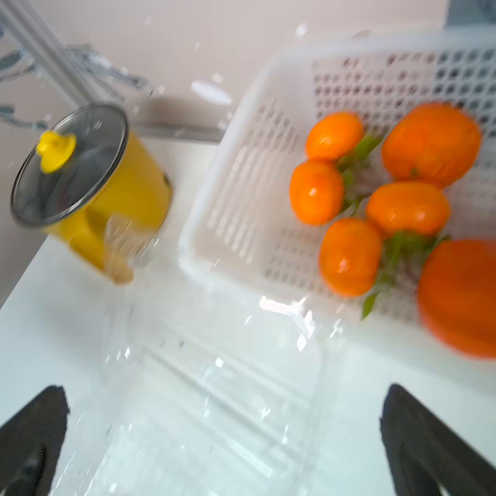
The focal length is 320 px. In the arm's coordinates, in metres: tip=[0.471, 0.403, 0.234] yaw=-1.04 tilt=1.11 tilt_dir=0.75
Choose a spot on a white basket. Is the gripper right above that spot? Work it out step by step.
White basket: at (459, 67)
Spot straight below the gripper: (327, 437)
Offset right in the image ≈ 0.170 m
Offset up in the image ≈ 0.256 m
Image right, in the arm's axes = (cos(yaw), sin(yaw)) = (cos(-1.04), sin(-1.04)) = (0.506, -0.862)
Image up, in the arm's axes = (-sin(yaw), cos(yaw)) = (0.862, 0.506)
Move = offset right × image right + offset up × image up = 0.170 × (0.506, -0.862) + 0.256 × (0.862, 0.506) = (0.307, -0.017) m
New position = tip + move = (0.471, 0.403) + (0.307, -0.017) = (0.778, 0.386) m
Length of the move = √(0.307² + (-0.017)²) = 0.307 m
Lined up (within 0.02 m)? 0.307 ≥ 0.02, so no
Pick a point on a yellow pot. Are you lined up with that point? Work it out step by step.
Yellow pot: at (90, 186)
Spot straight below the gripper: (327, 437)
Offset right in the image ≈ -0.191 m
Offset up in the image ≈ 0.205 m
Image right, in the arm's axes = (cos(yaw), sin(yaw)) = (cos(-1.04), sin(-1.04)) = (0.506, -0.862)
Image up, in the arm's axes = (-sin(yaw), cos(yaw)) = (0.862, 0.506)
Move = offset right × image right + offset up × image up = -0.191 × (0.506, -0.862) + 0.205 × (0.862, 0.506) = (0.080, 0.268) m
New position = tip + move = (0.471, 0.403) + (0.080, 0.268) = (0.551, 0.671) m
Length of the move = √(0.080² + 0.268²) = 0.280 m
Lined up (within 0.02 m)? 0.280 ≥ 0.02, so no
